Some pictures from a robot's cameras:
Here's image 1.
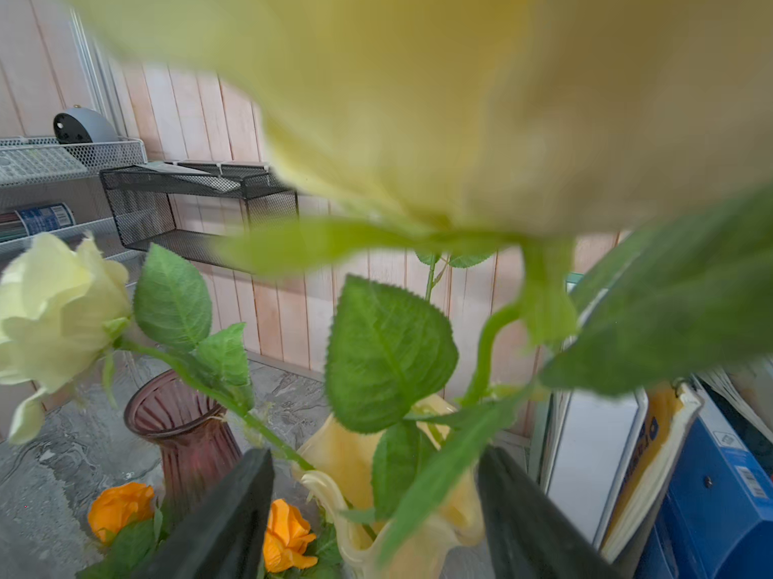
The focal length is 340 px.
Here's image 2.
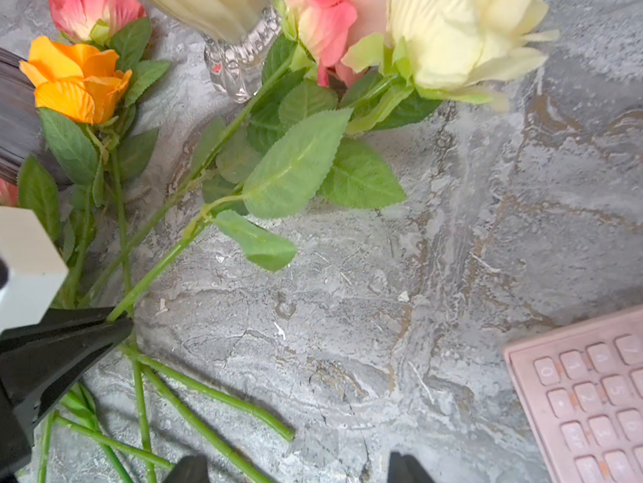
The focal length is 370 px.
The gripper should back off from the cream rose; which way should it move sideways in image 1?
right
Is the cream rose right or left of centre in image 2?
right
